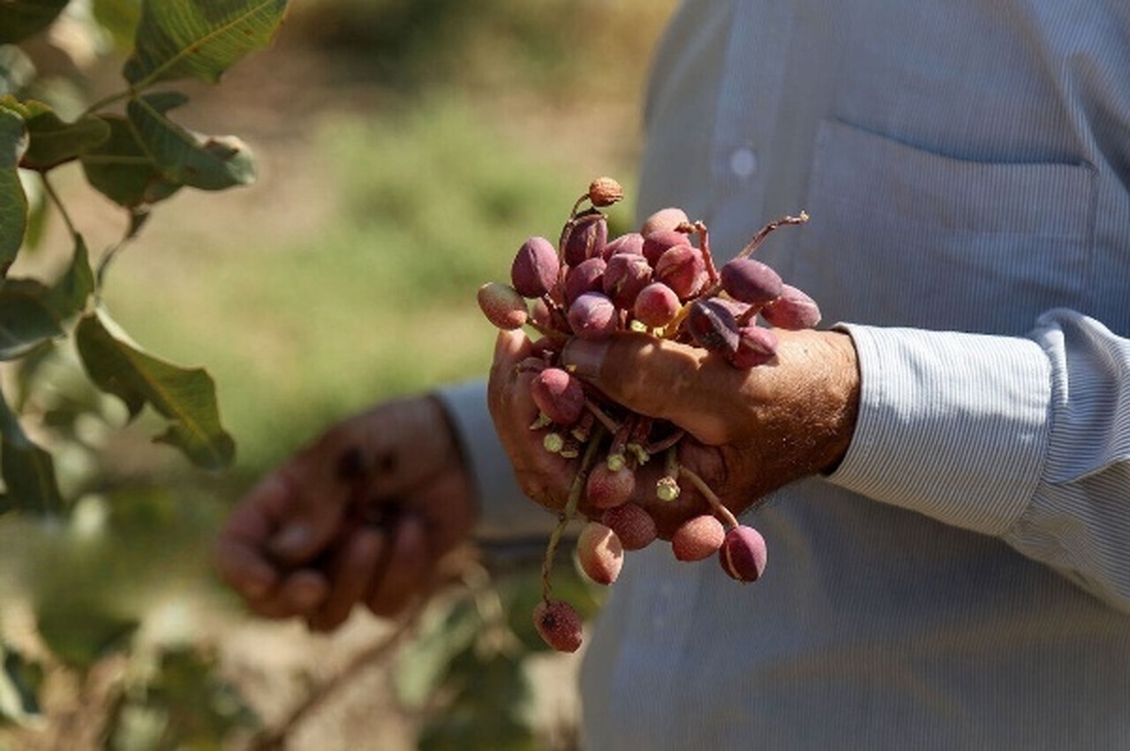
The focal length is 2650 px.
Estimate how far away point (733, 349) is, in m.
0.861
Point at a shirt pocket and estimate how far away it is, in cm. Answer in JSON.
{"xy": [942, 235], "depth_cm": 104.5}
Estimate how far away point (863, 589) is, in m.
1.060
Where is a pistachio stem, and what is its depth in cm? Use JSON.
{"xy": [569, 513], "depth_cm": 87.1}
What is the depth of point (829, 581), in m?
1.064
